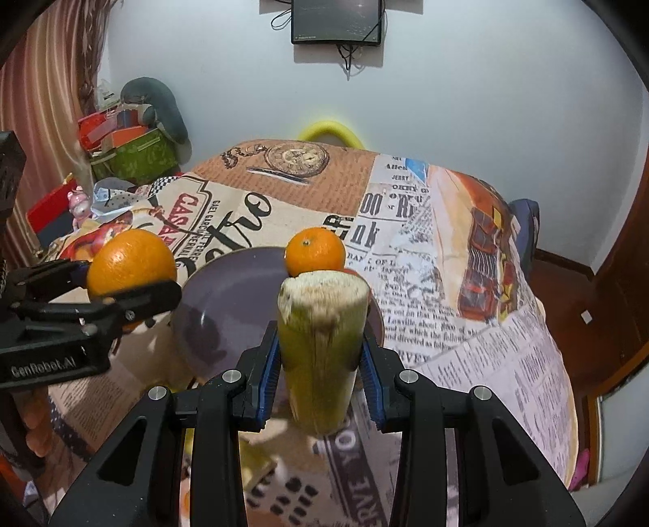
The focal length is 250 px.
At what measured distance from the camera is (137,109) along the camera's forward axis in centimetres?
94.7

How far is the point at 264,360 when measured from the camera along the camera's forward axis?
88 millimetres

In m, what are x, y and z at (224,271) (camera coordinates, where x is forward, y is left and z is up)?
(0.256, 0.100, -0.004)

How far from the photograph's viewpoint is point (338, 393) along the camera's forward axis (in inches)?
4.21

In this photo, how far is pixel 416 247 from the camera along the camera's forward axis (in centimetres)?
30.7

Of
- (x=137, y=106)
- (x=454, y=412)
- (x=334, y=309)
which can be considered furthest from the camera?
(x=137, y=106)

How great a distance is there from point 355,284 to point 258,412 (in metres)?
0.059

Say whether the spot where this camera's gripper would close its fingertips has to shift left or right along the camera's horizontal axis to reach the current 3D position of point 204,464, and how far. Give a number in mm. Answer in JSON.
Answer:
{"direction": "left", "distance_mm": 28}

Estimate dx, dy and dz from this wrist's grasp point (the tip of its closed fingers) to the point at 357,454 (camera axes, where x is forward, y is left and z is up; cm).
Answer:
(2.0, -2.9, -10.3)

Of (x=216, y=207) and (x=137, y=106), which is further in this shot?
(x=137, y=106)

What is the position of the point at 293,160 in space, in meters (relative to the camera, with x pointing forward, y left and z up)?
(0.464, 0.047, 0.214)

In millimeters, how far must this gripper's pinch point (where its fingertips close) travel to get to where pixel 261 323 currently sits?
114

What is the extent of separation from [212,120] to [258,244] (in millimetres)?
1270

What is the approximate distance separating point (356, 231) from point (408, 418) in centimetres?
29.8

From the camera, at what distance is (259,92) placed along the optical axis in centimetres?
101.5

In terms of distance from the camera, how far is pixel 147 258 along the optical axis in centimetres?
11.7

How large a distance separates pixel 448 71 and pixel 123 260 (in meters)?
1.264

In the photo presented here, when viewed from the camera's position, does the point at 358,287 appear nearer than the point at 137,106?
Yes

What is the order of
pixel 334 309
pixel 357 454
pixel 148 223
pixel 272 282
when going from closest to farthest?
pixel 334 309, pixel 357 454, pixel 272 282, pixel 148 223

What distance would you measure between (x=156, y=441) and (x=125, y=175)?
4.912ft

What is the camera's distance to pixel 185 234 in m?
0.330

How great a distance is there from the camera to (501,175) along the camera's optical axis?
3.190ft

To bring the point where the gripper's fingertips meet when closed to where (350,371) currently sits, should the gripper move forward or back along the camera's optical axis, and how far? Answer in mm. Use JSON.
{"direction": "back", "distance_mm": 26}

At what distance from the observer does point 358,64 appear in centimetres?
83.5

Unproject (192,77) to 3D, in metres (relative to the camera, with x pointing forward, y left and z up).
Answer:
(0.971, 0.701, 1.072)

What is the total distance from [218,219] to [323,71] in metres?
1.001

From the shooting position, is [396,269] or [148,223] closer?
[396,269]
